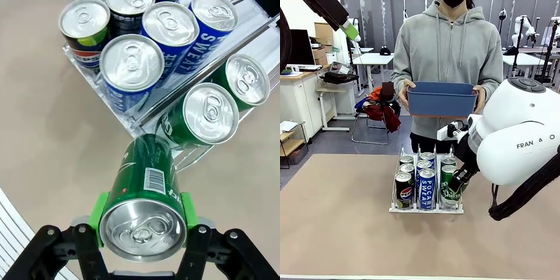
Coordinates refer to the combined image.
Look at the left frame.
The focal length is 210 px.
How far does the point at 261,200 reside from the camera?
31.3 centimetres

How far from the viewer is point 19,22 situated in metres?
0.299

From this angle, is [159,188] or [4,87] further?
[4,87]

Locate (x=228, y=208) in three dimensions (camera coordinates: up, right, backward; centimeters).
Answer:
(-11.1, 14.3, -30.8)

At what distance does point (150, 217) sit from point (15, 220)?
453mm

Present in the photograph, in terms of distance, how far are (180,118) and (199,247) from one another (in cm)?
10.9

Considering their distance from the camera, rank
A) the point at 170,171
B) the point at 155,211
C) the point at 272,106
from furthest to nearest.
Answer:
the point at 272,106, the point at 170,171, the point at 155,211

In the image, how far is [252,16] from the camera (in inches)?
12.76

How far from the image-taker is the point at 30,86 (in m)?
0.296

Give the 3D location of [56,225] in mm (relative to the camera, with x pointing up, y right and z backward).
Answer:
(-131, -130, -289)

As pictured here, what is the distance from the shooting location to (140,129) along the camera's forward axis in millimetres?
300

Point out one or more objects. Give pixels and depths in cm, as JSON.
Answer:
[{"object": "green can", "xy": [144, 201], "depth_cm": 10.0}]

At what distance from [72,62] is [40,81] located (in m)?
0.058

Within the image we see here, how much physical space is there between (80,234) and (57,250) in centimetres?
1.6

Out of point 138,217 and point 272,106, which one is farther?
point 272,106

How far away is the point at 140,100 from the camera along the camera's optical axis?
20.6 centimetres

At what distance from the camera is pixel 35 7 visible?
302mm

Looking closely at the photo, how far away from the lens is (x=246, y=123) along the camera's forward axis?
1.036ft
